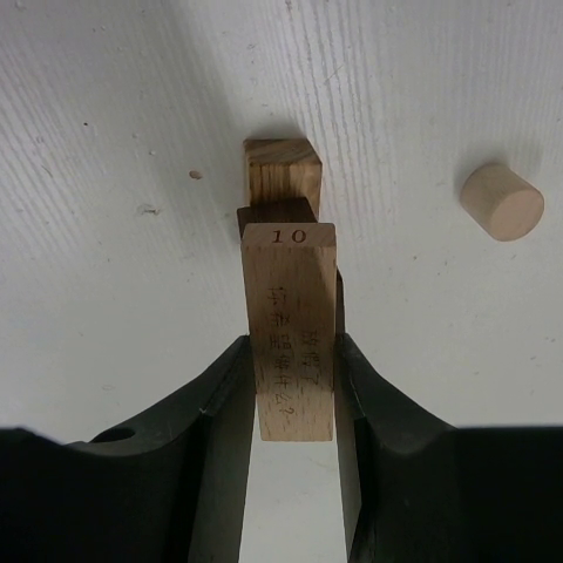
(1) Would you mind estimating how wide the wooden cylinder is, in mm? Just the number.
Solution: 28
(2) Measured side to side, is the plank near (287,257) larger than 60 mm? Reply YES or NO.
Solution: NO
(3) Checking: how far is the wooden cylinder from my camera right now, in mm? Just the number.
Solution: 213
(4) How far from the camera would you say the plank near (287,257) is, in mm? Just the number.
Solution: 123
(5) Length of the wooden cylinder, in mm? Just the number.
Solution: 39
